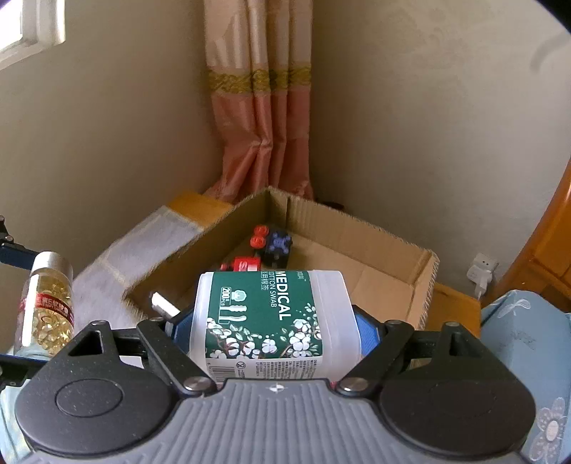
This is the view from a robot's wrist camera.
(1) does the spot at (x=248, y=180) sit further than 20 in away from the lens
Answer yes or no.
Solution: Yes
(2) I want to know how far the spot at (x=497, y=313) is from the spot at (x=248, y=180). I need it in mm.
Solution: 753
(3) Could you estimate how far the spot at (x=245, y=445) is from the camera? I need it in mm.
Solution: 38
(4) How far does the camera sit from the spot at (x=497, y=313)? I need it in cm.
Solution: 49
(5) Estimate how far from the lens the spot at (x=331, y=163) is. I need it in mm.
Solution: 878
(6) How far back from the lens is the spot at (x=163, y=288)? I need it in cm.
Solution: 27
